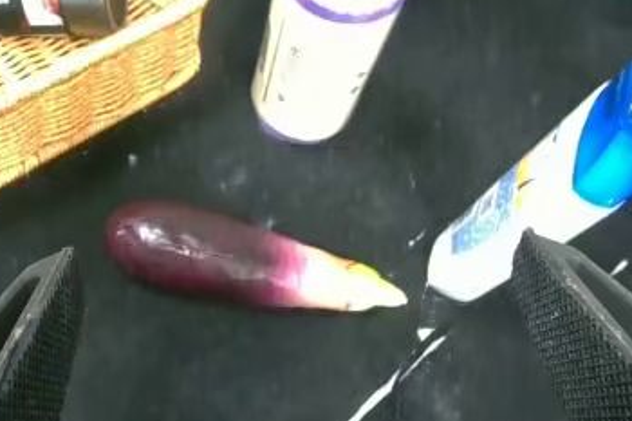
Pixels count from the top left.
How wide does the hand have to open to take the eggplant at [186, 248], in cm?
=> My estimate is 3.9 centimeters.
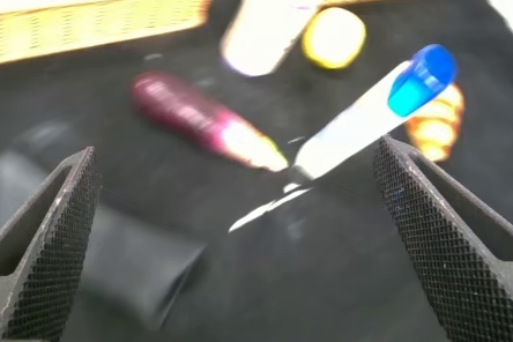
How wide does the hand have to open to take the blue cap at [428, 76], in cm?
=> My estimate is 2.8 centimeters.
